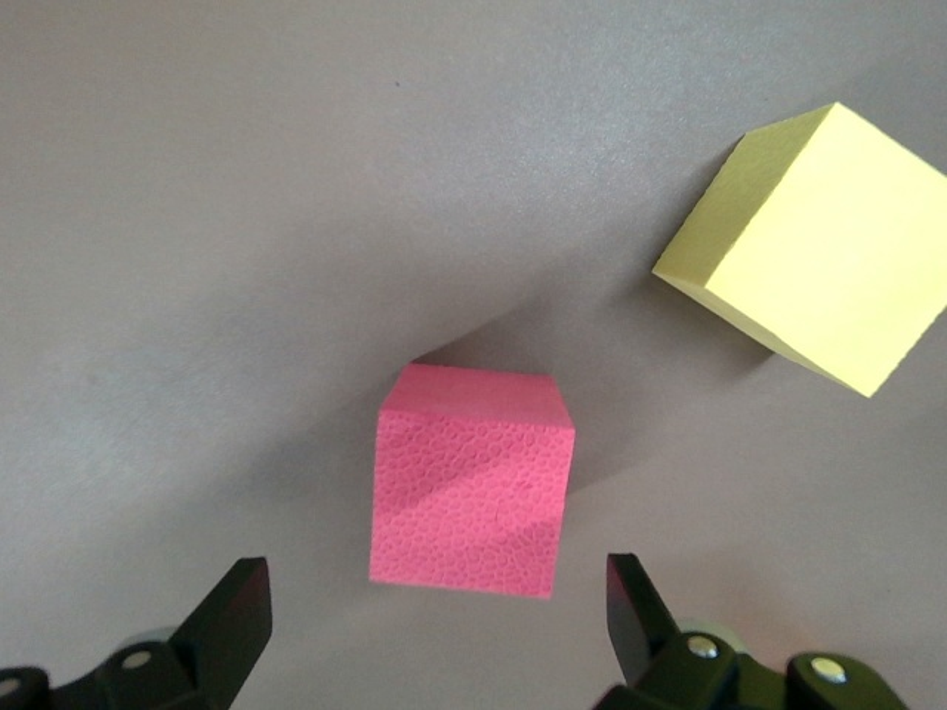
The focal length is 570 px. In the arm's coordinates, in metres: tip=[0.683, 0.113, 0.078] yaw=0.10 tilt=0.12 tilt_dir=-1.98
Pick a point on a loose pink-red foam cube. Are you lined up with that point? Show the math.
Loose pink-red foam cube: at (469, 481)
Going straight down, the gripper lands at: (445, 535)
Gap right in the image ≈ 0.008 m
Gap up in the image ≈ 0.018 m
Image right, in the arm's axes = (cos(yaw), sin(yaw)) = (cos(0.10), sin(0.10)) = (0.995, 0.100)
Image up, in the arm's axes = (-sin(yaw), cos(yaw)) = (-0.100, 0.995)
Move = gap right * image right + gap up * image up = 0.008 * (0.995, 0.100) + 0.018 * (-0.100, 0.995) = (0.006, 0.019) m
Target = tip + move = (0.683, 0.113) + (0.006, 0.019) = (0.689, 0.132) m
Distance to move = sqrt(0.006^2 + 0.019^2) = 0.01992 m
Lined up (within 0.02 m)? 0.01992 < 0.02, so yes
